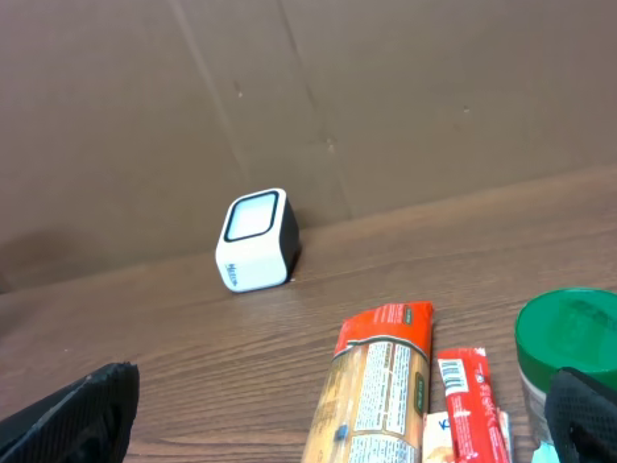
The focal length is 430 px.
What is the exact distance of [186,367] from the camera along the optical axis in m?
0.462

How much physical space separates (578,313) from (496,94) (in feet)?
1.289

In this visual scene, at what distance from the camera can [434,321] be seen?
0.382m

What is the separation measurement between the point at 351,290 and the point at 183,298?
0.262 metres

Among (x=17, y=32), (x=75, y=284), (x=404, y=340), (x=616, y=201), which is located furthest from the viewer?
(x=75, y=284)

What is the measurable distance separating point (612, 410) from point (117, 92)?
0.735 metres

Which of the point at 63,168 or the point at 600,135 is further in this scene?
the point at 63,168

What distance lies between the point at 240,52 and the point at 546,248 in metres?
0.462

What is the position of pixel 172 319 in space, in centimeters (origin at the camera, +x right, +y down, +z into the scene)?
(-17.4, 11.4, 56.9)

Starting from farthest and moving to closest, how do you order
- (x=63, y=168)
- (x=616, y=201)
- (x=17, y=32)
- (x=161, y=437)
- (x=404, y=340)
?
(x=63, y=168) → (x=17, y=32) → (x=616, y=201) → (x=161, y=437) → (x=404, y=340)

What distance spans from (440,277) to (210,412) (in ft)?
0.844

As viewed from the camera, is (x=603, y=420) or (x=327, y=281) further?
(x=327, y=281)

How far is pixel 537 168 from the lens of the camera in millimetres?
558

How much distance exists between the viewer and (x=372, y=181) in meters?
0.630

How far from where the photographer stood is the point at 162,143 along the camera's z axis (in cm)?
69.4

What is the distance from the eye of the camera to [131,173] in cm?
73.8

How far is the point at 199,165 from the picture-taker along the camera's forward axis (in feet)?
2.283

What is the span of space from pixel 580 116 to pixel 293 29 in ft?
1.273

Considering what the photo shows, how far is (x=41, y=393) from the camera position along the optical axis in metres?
0.520

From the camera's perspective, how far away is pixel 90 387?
3.28 inches

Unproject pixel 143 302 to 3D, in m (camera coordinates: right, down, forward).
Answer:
(-0.241, 0.105, 0.651)

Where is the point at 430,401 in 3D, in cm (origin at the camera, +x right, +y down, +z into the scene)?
(9.0, 12.5, 30.6)
